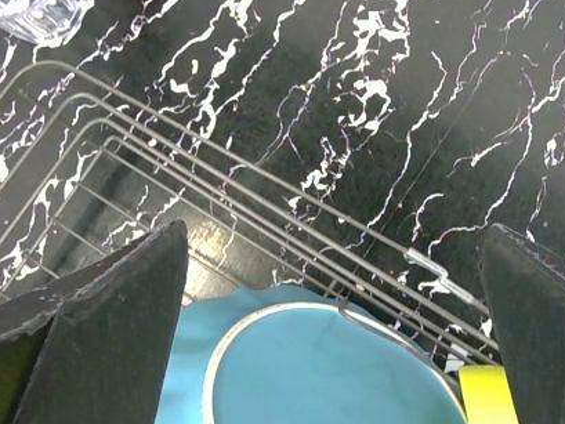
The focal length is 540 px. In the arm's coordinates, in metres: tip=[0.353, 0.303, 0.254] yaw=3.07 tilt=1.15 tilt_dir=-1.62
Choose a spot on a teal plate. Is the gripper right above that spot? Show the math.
Teal plate: at (330, 409)
Where the gripper would land: (356, 288)
Gap right in the image: about -0.010 m
Gap up in the image: about -0.063 m
Image right, in the arm's axes = (cos(yaw), sin(yaw)) = (cos(3.07), sin(3.07)) = (-0.997, 0.072)
Image up, in the arm's axes = (-sin(yaw), cos(yaw)) = (-0.072, -0.997)
Move = gap right * image right + gap up * image up = -0.010 * (-0.997, 0.072) + (-0.063) * (-0.072, -0.997) = (0.015, 0.062) m
Target = tip + move = (0.353, 0.303) + (0.015, 0.062) = (0.368, 0.365) m
Distance to move = sqrt(0.015^2 + 0.062^2) = 0.064 m
Lined up (within 0.02 m)? 0.064 >= 0.02, so no
